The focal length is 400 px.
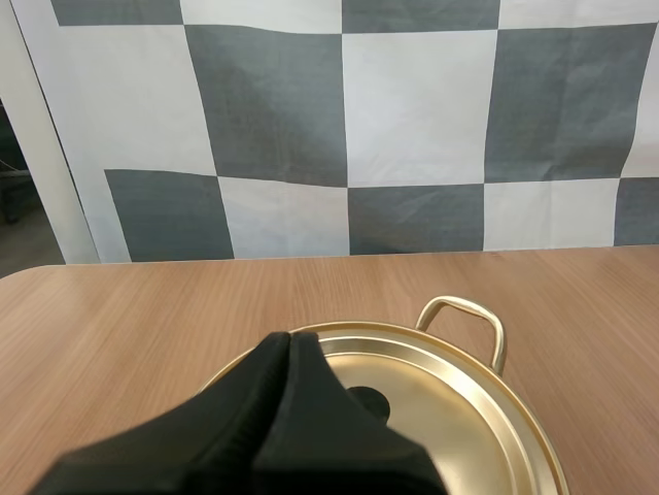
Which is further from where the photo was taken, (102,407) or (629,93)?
(629,93)

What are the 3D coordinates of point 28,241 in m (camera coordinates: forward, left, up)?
(2.043, 1.592, 0.025)

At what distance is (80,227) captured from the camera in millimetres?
523

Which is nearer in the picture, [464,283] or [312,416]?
[312,416]

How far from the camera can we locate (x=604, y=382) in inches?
11.41

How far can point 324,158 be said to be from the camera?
0.439 meters

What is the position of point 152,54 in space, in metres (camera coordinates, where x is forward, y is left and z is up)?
(0.417, 0.194, 0.202)

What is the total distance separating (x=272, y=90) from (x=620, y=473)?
0.422 m

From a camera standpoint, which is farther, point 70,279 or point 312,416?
point 70,279

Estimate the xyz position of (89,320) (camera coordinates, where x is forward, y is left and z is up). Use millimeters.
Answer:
(371, 232, -69)

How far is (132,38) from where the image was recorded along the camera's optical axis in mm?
413

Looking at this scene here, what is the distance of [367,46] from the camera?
0.409 meters

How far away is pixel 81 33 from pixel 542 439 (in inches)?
21.04

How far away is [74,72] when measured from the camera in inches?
17.23

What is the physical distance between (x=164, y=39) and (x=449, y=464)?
451mm

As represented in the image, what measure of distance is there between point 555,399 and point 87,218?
558 mm

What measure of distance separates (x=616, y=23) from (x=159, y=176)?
1.700 feet

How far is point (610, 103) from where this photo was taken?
1.385 feet

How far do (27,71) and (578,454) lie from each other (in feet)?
2.021

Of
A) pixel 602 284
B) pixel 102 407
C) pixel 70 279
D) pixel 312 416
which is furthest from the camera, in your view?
pixel 70 279

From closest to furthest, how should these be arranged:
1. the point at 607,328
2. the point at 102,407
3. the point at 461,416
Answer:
the point at 461,416, the point at 102,407, the point at 607,328

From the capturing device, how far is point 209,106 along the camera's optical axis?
17.06 inches

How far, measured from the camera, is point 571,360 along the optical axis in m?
0.310
